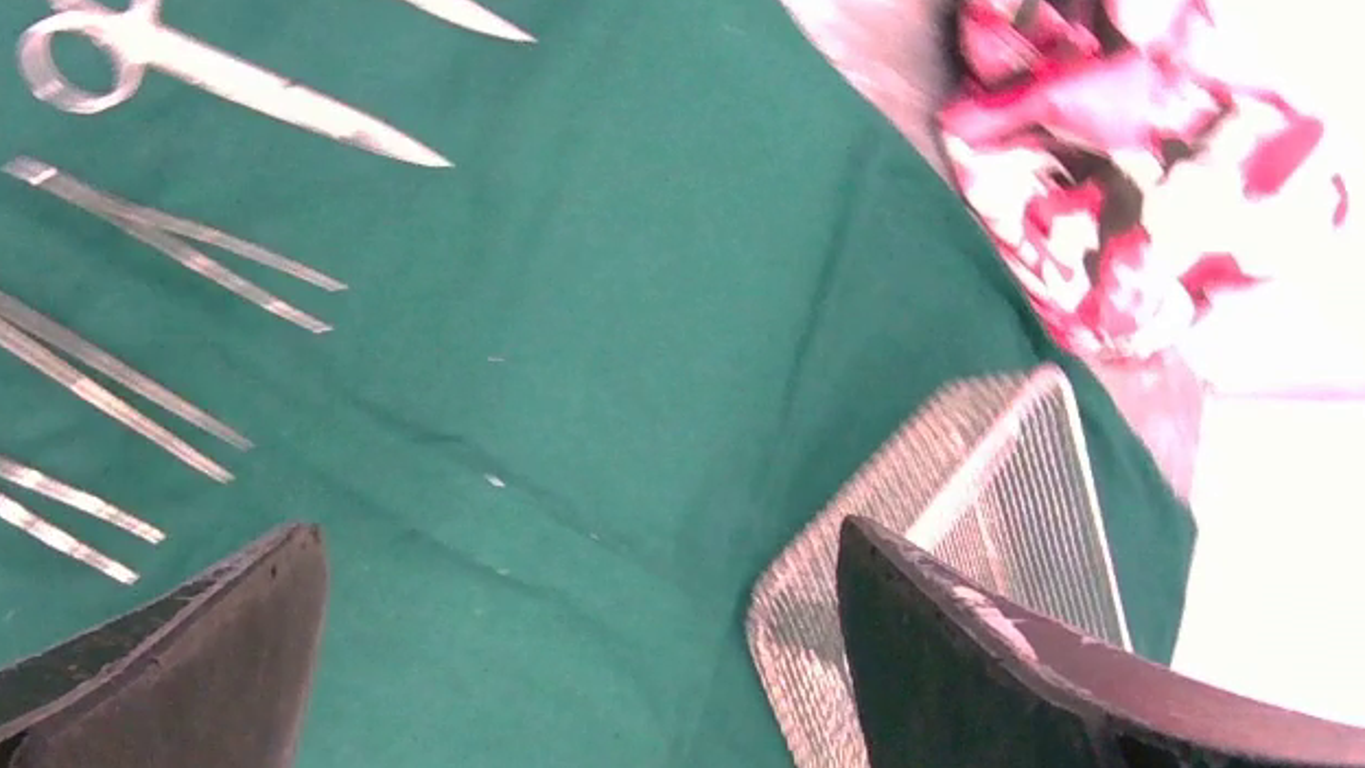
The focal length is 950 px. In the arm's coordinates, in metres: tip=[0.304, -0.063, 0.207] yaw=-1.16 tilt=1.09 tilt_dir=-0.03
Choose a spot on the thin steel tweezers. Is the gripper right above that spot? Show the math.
Thin steel tweezers: pixel (167, 233)
Going straight down, the gripper lands at: (196, 505)
Gap right in the picture ≈ -0.012 m
Gap up in the picture ≈ 0.084 m
Picture right, in the arm's axes = (cos(yaw), sin(yaw)) = (cos(-1.16), sin(-1.16)) = (0.399, -0.917)
Picture up, in the arm's axes = (-sin(yaw), cos(yaw)) = (0.917, 0.399)
Move = gap right · picture right + gap up · picture up = -0.012 · (0.399, -0.917) + 0.084 · (0.917, 0.399) = (0.072, 0.045) m
New position = tip + move = (0.304, -0.063) + (0.072, 0.045) = (0.376, -0.018) m
Distance to move = √(0.072² + 0.045²) = 0.085 m
Lined up (within 0.02 m)? 0.085 ≥ 0.02, so no
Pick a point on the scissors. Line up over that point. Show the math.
Scissors: pixel (127, 33)
Going straight down, the gripper lands at: (196, 505)
Gap right in the picture ≈ -0.025 m
Gap up in the picture ≈ 0.142 m
Picture right, in the arm's axes = (cos(yaw), sin(yaw)) = (cos(-1.16), sin(-1.16)) = (0.399, -0.917)
Picture up, in the arm's axes = (-sin(yaw), cos(yaw)) = (0.917, 0.399)
Move = gap right · picture right + gap up · picture up = -0.025 · (0.399, -0.917) + 0.142 · (0.917, 0.399) = (0.120, 0.080) m
New position = tip + move = (0.304, -0.063) + (0.120, 0.080) = (0.424, 0.017) m
Distance to move = √(0.120² + 0.080²) = 0.144 m
Lined up already (within 0.02 m)? 0.144 ≥ 0.02, so no
